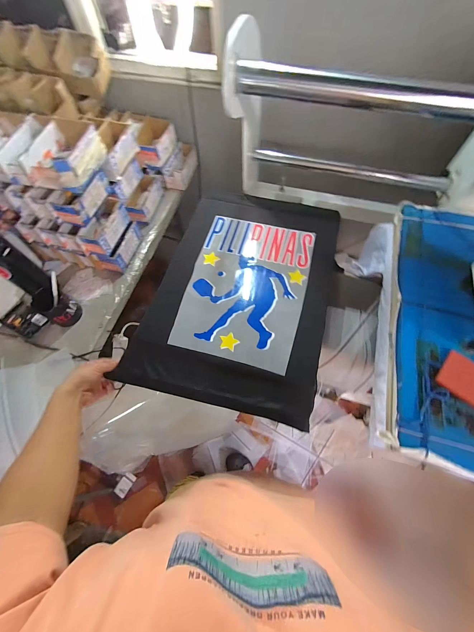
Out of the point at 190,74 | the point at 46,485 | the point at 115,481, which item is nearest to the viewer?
the point at 46,485

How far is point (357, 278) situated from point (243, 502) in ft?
2.08

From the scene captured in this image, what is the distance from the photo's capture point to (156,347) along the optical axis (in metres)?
0.59

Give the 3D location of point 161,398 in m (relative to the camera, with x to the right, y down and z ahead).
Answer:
(-0.296, 0.324, 1.036)

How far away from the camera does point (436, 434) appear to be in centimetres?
45.4

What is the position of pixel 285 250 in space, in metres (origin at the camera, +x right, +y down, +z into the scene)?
(0.129, -0.174, 0.699)

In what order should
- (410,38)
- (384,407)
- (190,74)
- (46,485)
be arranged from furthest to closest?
(190,74), (410,38), (384,407), (46,485)

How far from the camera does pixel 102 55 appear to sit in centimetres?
80.4

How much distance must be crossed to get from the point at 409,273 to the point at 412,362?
220 millimetres

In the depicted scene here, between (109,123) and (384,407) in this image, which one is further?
(109,123)

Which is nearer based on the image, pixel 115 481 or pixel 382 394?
pixel 382 394

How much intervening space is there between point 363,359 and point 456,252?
339mm

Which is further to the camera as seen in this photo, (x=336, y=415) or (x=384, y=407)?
(x=336, y=415)

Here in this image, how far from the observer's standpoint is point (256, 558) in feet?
0.83

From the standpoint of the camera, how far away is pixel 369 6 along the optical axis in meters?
0.61

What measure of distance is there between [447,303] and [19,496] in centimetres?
80.0

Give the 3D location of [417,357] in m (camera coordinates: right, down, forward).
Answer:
(0.358, 0.083, 0.522)

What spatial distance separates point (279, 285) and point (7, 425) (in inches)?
29.00

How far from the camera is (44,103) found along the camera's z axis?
2.359ft

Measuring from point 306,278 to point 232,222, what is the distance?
0.896 feet

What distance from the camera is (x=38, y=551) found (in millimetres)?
257

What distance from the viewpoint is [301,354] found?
0.57 metres

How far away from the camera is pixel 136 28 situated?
0.91 m
